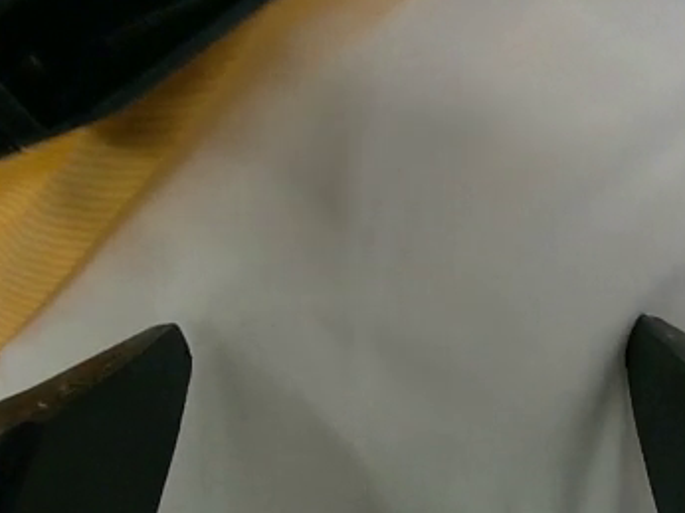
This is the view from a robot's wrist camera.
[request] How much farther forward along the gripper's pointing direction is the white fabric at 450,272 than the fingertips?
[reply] around 0.8 cm
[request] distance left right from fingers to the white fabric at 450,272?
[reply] 0.9 cm to the right
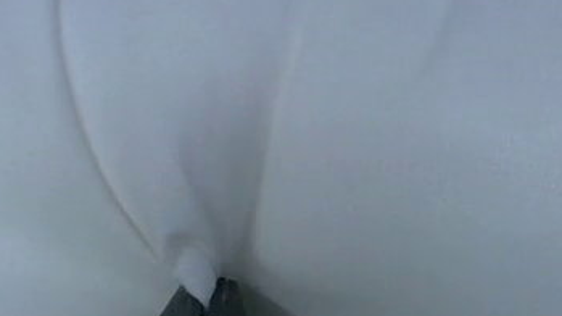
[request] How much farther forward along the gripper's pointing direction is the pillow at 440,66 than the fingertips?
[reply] around 3.3 cm
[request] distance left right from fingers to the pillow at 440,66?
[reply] 5.2 cm to the right
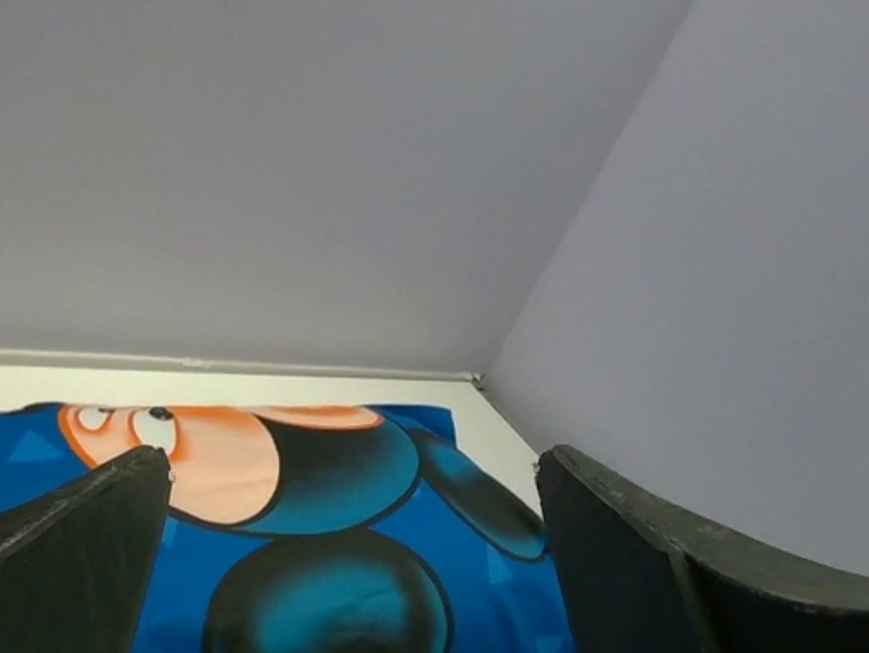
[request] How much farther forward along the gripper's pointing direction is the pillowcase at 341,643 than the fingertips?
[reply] around 4.6 cm
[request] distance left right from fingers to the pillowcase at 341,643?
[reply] 2.1 cm to the left
